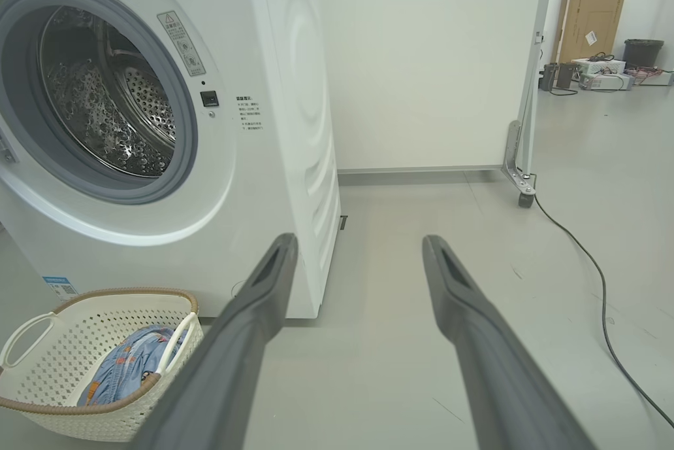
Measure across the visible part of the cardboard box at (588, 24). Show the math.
Physical size ~ 41.7 cm
Endpoints: (563, 22), (617, 27)
Size in the image = sqrt((617 - 563)**2 + (27 - 22)**2) = 54 px
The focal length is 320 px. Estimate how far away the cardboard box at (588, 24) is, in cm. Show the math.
Distance = focal length * physical size / size in the image = 320 * 41.7 / 54 = 247.1 cm
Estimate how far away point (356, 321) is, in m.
0.67
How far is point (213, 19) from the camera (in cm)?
36.7
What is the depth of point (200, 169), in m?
0.50
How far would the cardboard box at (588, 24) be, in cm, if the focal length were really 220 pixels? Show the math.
Distance = focal length * physical size / size in the image = 220 * 41.7 / 54 = 169.9 cm
